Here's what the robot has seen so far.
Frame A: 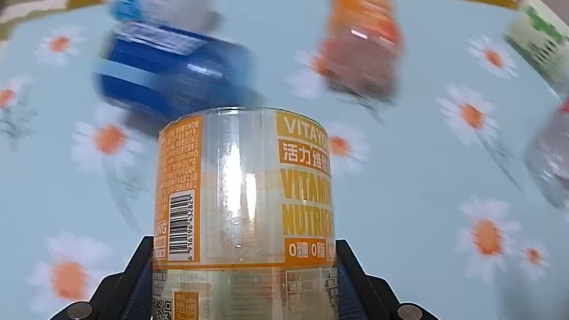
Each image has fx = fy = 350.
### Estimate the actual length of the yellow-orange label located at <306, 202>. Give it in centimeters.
4.2 cm.

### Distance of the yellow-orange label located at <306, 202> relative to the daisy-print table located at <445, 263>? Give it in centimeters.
16.5 cm.

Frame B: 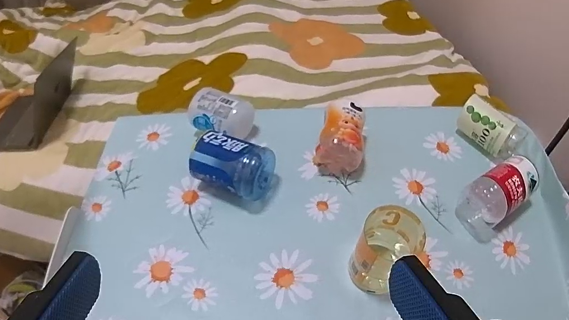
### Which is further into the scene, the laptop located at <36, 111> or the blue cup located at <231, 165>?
The laptop.

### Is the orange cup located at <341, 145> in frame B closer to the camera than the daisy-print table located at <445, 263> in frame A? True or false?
False.

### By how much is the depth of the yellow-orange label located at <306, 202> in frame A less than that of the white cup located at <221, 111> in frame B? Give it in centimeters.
35.7 cm.

